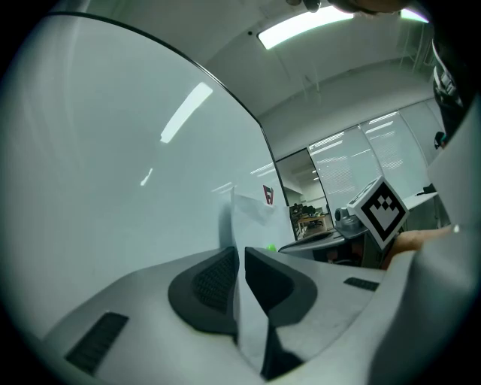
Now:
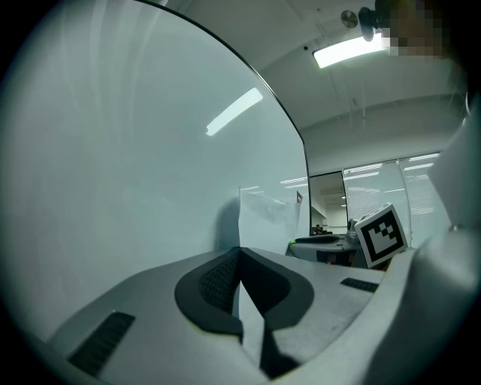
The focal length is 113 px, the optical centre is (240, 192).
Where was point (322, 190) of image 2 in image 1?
[292, 170]
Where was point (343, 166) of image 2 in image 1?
[307, 143]
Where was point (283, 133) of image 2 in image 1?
[228, 116]
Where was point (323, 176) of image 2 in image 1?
[290, 157]
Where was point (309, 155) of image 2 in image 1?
[270, 140]
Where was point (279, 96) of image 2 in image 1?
[229, 87]
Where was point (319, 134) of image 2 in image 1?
[277, 117]
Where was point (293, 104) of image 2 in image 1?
[245, 92]
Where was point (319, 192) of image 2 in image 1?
[289, 172]
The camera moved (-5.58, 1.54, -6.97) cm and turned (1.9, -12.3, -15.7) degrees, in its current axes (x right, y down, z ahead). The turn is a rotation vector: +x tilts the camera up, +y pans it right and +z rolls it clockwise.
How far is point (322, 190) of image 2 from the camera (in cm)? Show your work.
In image 1: (292, 170)
Lens distortion: too large to triangulate
Depth ~ 217.2 cm
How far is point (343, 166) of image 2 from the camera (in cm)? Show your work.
In image 1: (307, 143)
Lens distortion: too large to triangulate
Depth ~ 172.6 cm
